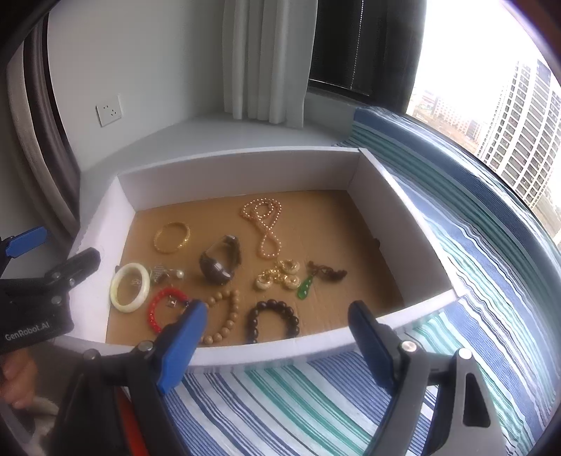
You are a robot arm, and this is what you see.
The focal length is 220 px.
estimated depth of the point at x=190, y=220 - 0.363 m.
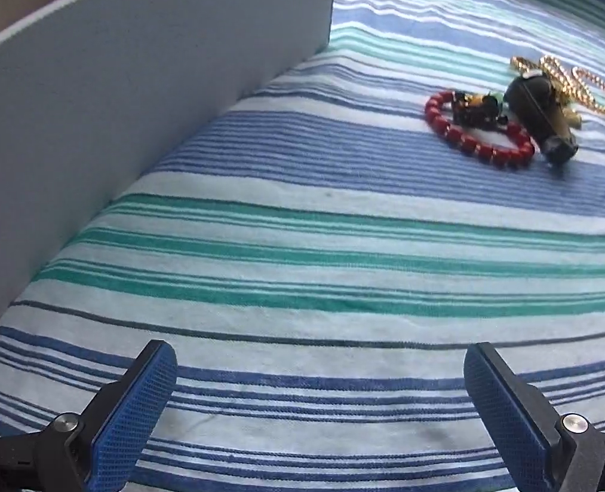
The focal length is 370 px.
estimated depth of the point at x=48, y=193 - 0.129 m.
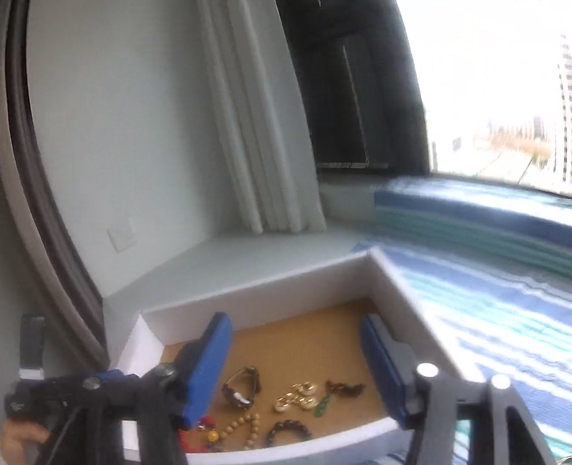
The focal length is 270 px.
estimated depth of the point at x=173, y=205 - 0.889 m.
